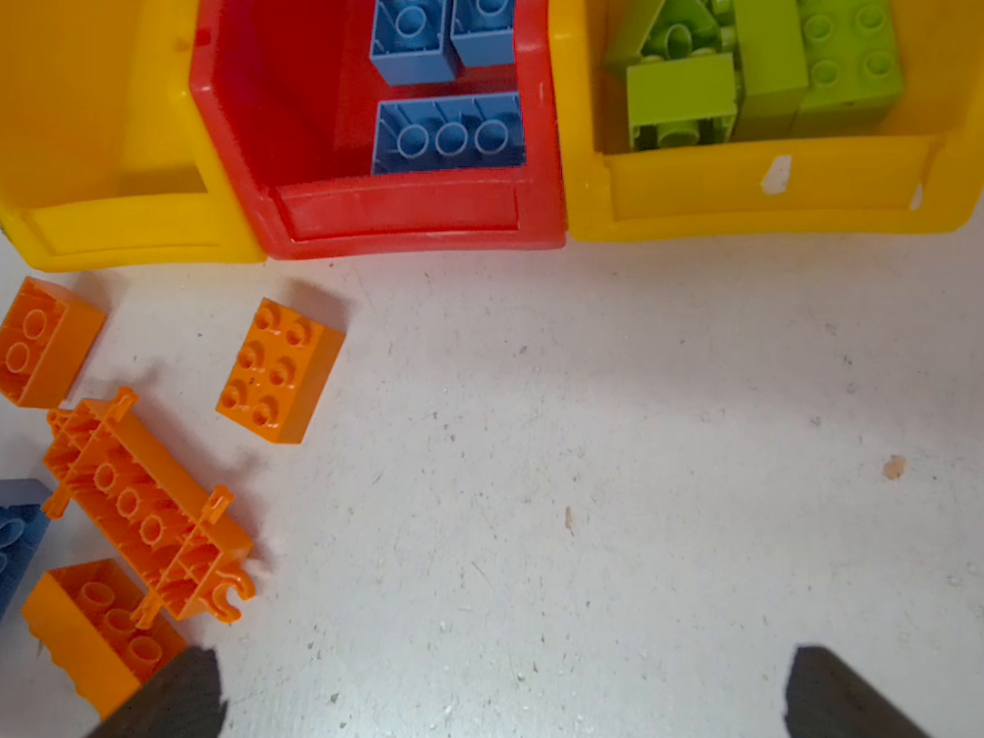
Input: What's the image-vertical offset of the red bin at (x=272, y=27) from the gripper's line in the wrist camera, in cm? Answer in JSON. Use signs: + is down.
Output: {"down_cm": -8.1}
Input: The red bin at (x=272, y=27) — left of the gripper or not? Answer in JSON.
Output: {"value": true}
Input: If the end effector should aim straight at the empty yellow bin at (x=63, y=27), what in-plane move is needed, in cm? Answer in JSON. Use signs: + is left and down.
Output: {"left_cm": 19.4, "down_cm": -7.9}
Input: Distance the end effector must still advance to come level with the empty yellow bin at (x=63, y=27), in cm? Answer in JSON.
Output: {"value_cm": 25.1}
